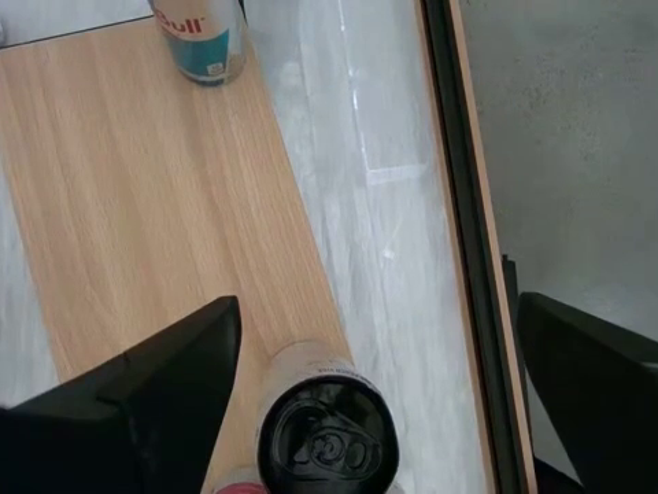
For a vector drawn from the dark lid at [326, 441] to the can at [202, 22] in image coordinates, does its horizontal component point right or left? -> Left
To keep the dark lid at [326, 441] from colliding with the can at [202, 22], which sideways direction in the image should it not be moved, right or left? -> Left
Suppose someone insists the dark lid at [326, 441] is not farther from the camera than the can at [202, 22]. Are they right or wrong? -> Right
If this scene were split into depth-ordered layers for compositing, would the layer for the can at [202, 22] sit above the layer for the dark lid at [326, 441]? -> No
